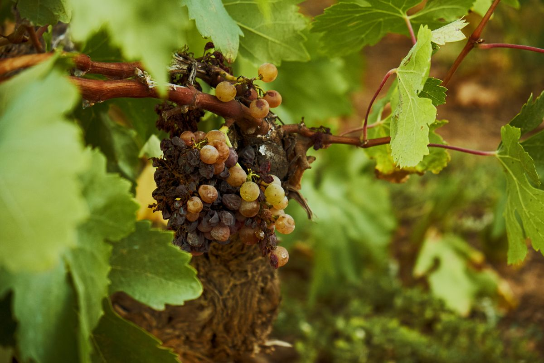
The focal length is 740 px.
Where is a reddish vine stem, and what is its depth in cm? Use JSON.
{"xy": [174, 96], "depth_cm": 53.3}
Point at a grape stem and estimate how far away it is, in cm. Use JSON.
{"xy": [369, 141], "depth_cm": 61.4}
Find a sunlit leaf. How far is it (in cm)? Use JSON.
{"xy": [412, 105], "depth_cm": 53.3}
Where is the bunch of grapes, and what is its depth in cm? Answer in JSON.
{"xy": [217, 196], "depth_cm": 53.4}
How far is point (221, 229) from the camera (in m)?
0.533
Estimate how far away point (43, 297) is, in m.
0.455
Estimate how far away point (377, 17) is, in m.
0.647
